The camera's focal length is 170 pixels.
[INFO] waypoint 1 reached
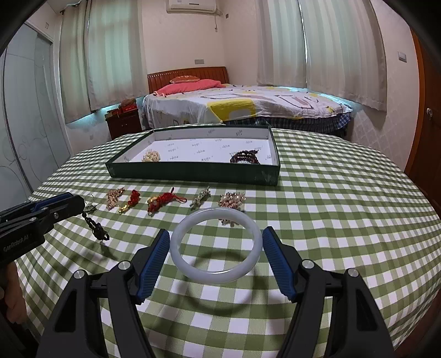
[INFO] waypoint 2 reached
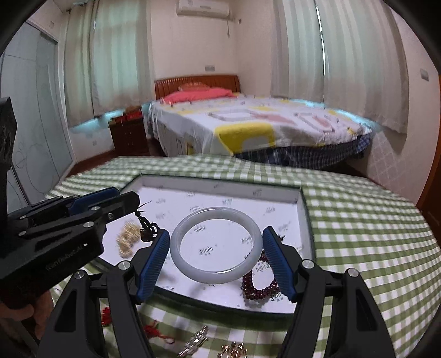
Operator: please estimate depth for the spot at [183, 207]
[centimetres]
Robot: Around 30 cm
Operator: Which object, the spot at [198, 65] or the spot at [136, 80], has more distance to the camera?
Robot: The spot at [198, 65]
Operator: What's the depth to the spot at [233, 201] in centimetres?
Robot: Around 30 cm
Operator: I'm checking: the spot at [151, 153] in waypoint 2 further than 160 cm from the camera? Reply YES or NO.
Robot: YES
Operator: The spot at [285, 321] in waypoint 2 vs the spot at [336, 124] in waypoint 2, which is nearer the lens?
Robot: The spot at [285, 321] in waypoint 2
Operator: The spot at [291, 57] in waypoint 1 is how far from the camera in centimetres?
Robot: Around 130 cm
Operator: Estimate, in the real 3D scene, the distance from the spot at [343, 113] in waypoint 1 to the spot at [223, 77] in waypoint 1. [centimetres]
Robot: Around 223 cm
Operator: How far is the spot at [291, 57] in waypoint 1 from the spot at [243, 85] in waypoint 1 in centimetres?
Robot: Around 107 cm
